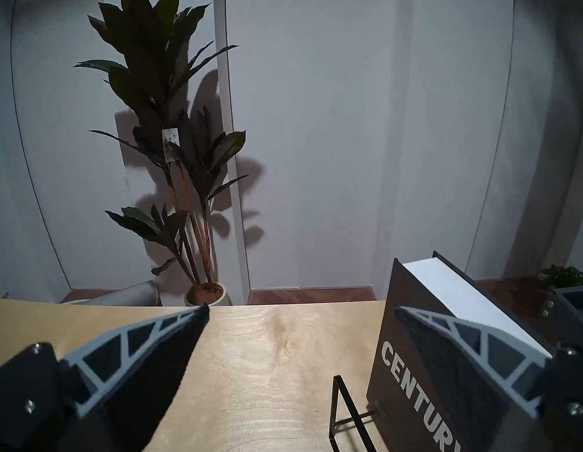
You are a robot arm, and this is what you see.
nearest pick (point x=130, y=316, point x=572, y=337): point x=572, y=337
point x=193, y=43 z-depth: 3.5 ft
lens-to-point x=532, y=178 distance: 4.8 ft
